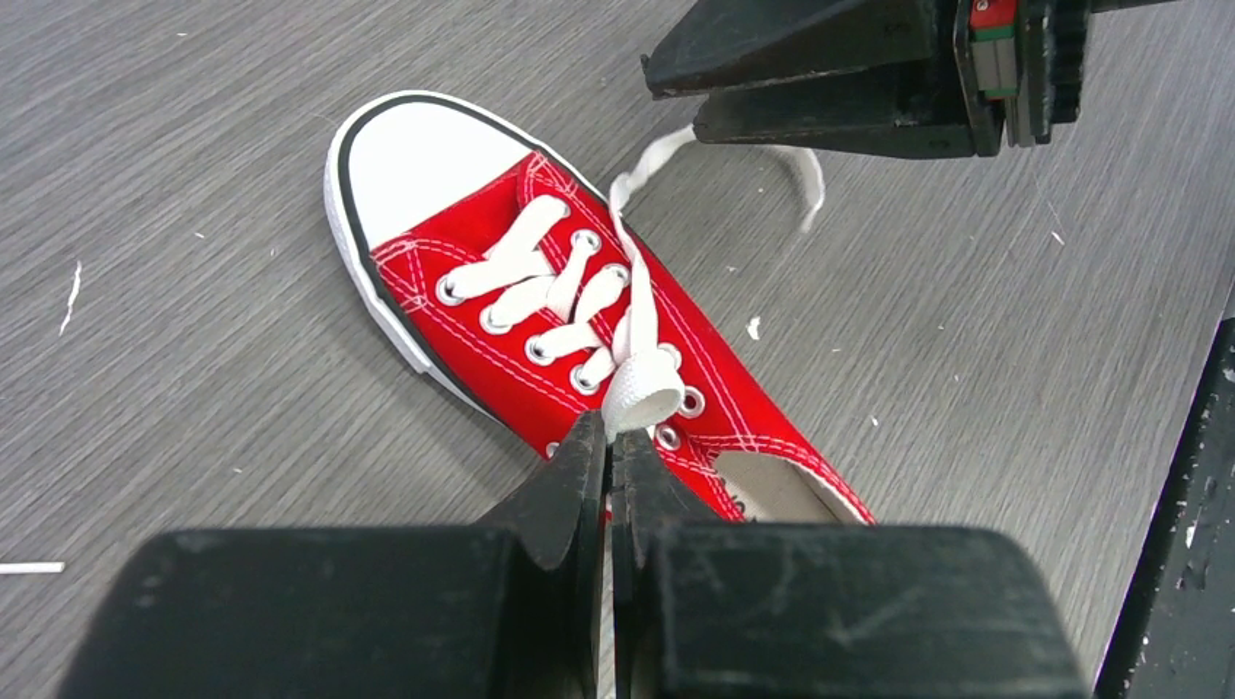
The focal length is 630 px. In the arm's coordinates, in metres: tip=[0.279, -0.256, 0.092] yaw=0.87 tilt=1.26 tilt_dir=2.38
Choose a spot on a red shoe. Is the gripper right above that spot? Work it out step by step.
Red shoe: pixel (495, 258)
Where the gripper would land: (561, 484)
Error right in the picture ≈ -0.029 m
Error up in the picture ≈ 0.061 m
Picture right, in the arm's axes = (cos(yaw), sin(yaw)) = (cos(0.87), sin(0.87)) = (0.645, 0.764)
Picture up, in the arm's axes = (-sin(yaw), cos(yaw)) = (-0.764, 0.645)
Move = error right · picture right + error up · picture up = -0.029 · (0.645, 0.764) + 0.061 · (-0.764, 0.645) = (-0.065, 0.017) m
Target = tip + move = (0.279, -0.256) + (-0.065, 0.017) = (0.214, -0.239) m
Length of the move = √((-0.065)² + 0.017²) = 0.067 m
Lined up (within 0.02 m)? 0.067 ≥ 0.02, so no
